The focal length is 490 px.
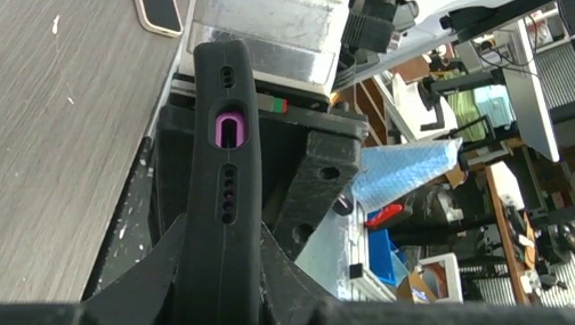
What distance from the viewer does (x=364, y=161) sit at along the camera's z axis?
108.6cm

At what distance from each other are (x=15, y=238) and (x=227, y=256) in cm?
38.4

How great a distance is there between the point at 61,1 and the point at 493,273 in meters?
3.174

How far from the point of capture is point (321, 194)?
0.197m

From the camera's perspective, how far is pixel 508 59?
1086 mm

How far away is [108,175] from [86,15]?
0.199 metres

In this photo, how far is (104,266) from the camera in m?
0.465

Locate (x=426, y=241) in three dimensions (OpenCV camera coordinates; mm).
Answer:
(902, 520, 3403)

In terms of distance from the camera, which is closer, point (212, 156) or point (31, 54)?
point (212, 156)

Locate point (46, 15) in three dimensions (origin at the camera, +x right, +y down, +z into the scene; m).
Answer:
(-0.260, -0.159, 0.500)

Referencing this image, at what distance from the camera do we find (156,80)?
631 mm

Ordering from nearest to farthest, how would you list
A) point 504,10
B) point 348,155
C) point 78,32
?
point 348,155
point 504,10
point 78,32

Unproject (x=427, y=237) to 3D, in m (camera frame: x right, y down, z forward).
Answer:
(0.905, 0.495, 3.387)

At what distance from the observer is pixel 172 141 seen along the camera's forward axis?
0.581 ft

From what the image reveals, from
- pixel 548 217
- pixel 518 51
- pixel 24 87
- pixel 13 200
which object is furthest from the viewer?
pixel 548 217

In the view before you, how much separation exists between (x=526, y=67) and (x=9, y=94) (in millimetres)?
952

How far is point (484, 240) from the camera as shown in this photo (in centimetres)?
327.9

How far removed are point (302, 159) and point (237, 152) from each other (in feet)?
0.309

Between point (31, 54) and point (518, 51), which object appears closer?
point (31, 54)

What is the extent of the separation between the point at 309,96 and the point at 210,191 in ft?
0.341

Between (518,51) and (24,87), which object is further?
(518,51)

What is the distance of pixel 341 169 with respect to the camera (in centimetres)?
18.9

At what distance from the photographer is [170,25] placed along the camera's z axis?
0.680 m
